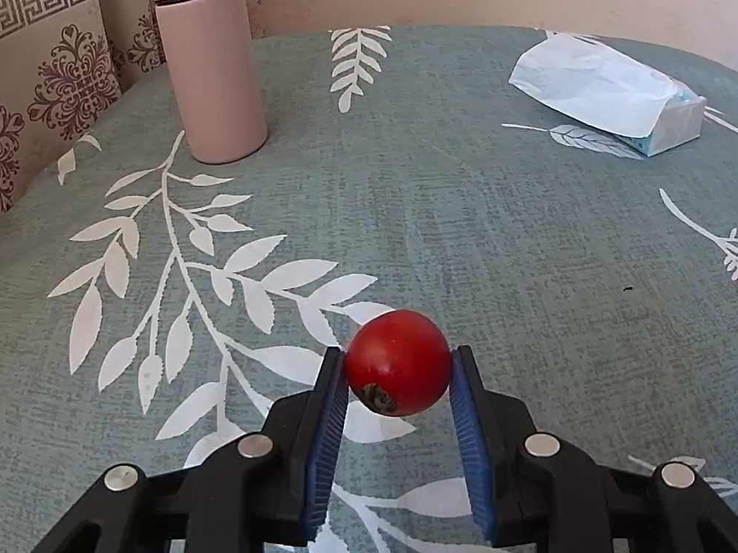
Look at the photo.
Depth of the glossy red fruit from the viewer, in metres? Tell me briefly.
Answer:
Estimated at 0.111 m.
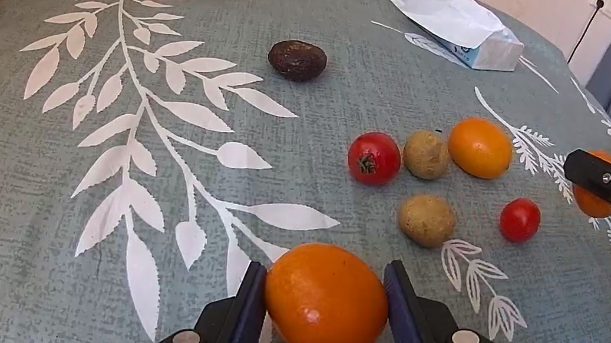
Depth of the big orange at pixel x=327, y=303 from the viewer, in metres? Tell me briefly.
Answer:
Estimated at 0.100 m.
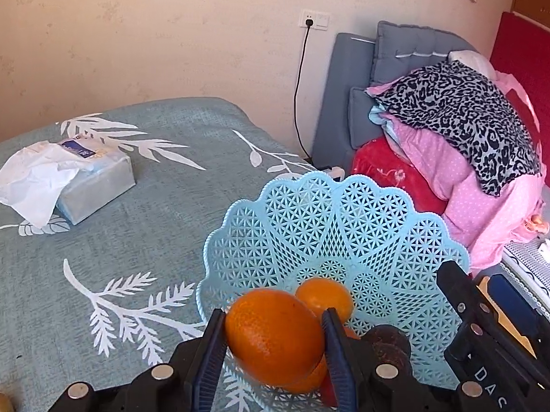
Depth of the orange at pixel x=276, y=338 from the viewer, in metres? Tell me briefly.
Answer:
Estimated at 0.099 m.
